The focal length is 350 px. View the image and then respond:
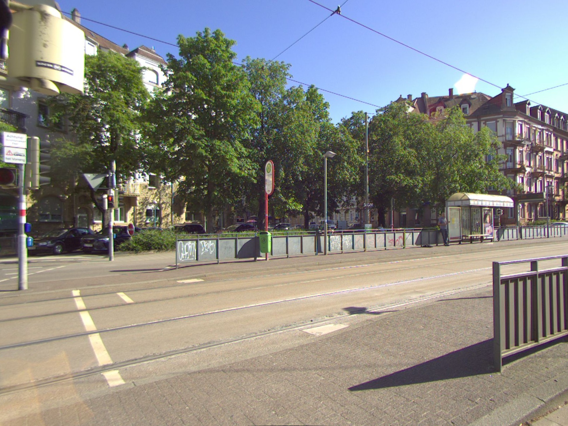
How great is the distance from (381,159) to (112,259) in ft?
83.0

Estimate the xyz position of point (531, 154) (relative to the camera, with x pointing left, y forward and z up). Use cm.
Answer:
(-3735, 5203, 846)

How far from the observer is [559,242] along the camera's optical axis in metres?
20.3

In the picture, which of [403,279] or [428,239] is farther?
[428,239]

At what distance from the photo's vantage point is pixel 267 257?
12579 mm

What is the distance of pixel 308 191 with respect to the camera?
31.2 metres

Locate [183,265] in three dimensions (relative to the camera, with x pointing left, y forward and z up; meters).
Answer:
(3.13, 11.00, -1.58)

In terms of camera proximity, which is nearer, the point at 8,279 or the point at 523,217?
the point at 8,279

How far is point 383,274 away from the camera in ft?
30.0

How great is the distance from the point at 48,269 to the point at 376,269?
1033cm

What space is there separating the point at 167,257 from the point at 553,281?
14.5 meters

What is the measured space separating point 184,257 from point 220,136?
38.7 feet

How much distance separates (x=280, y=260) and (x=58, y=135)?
26.2 metres

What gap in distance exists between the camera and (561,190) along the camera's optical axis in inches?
2173

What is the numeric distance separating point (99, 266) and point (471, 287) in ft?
37.8

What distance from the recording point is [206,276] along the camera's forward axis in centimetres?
926

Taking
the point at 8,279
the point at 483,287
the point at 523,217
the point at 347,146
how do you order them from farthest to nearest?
the point at 523,217 → the point at 347,146 → the point at 8,279 → the point at 483,287

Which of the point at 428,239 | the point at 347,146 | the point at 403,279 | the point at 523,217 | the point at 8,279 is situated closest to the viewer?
the point at 403,279

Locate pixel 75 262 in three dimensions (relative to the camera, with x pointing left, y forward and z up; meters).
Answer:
(8.04, 13.62, -1.84)

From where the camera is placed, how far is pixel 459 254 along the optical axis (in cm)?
1422

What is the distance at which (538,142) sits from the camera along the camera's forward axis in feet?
175

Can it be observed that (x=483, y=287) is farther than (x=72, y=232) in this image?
No

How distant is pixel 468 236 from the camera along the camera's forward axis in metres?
21.2
